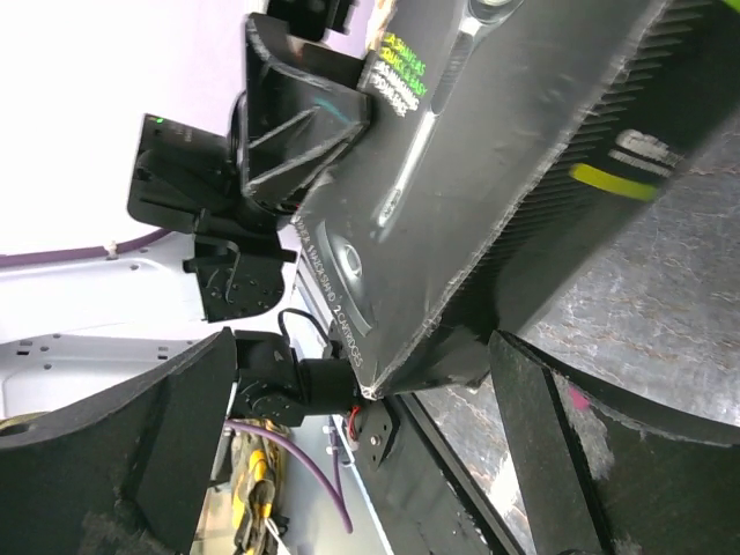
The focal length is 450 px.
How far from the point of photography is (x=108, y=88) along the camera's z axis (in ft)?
1.877

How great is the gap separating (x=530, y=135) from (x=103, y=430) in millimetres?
109

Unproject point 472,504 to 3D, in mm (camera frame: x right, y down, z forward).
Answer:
(78, 169, 335)

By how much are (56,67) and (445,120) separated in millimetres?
613

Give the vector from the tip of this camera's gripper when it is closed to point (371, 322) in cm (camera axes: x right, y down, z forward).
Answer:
(0.3, -0.5, 1.3)

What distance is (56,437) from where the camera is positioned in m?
0.069

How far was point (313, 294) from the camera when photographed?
698 millimetres

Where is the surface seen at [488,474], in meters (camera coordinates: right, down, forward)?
(0.086, 0.140, 0.322)

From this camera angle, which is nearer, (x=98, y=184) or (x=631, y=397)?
(x=631, y=397)

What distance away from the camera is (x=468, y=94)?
12.7 cm

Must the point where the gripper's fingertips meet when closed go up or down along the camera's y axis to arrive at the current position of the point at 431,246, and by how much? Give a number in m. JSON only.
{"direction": "up", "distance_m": 0.030}

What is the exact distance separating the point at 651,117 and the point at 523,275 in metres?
0.050

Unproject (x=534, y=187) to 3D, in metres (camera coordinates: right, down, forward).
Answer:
(0.040, -0.022, 0.109)

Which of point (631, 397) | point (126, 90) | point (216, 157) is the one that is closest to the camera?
point (631, 397)

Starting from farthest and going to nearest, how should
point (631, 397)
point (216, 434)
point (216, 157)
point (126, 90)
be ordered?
point (126, 90) → point (216, 157) → point (216, 434) → point (631, 397)

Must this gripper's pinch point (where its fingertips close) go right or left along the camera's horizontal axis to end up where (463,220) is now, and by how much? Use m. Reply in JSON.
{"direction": "right", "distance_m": 0.029}

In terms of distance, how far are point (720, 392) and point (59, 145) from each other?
712 mm

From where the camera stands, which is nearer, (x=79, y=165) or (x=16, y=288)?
(x=16, y=288)

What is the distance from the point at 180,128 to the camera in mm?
291

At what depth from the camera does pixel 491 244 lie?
0.119 metres

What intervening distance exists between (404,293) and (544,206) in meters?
0.052

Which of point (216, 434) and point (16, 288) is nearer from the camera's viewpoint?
point (216, 434)

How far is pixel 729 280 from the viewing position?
0.647 ft

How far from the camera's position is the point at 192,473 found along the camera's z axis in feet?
0.370

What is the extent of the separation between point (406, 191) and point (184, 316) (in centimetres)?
26.8

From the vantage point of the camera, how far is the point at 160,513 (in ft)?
0.313

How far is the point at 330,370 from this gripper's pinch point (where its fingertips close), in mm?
355
